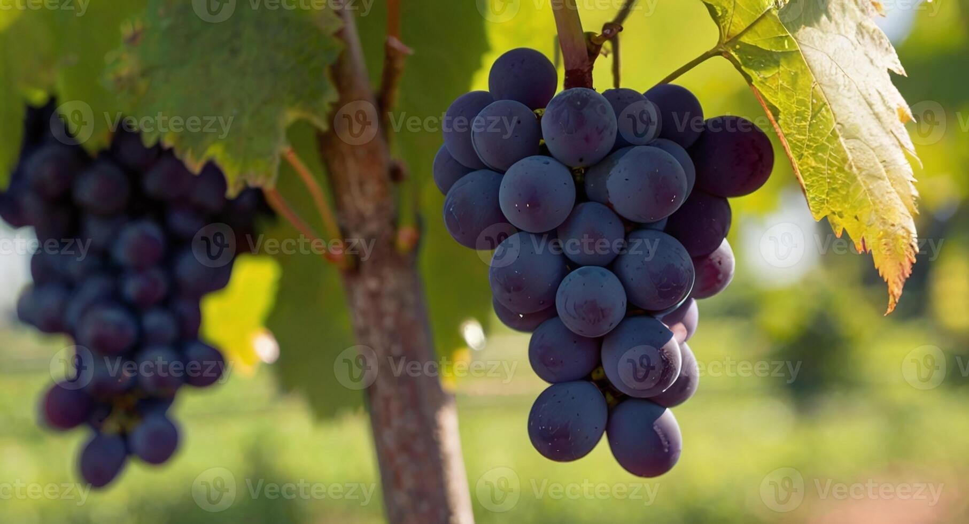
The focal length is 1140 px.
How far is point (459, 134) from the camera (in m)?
0.277
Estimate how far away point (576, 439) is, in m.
0.254
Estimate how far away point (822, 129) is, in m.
0.258
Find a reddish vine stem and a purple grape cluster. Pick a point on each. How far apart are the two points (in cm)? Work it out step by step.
Reddish vine stem: at (316, 195), depth: about 36.8 cm
Purple grape cluster: at (599, 243), depth: about 26.0 cm
Offset in the image plane: about 8.2 cm
Depth offset = 36.8 - 26.0 = 10.8 cm
Straight-line distance = sqrt(offset in the image plane^2 + depth offset^2) = sqrt(8.2^2 + 10.8^2) = 13.6 cm
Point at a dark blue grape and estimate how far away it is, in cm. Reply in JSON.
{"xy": [641, 356], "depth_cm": 25.3}
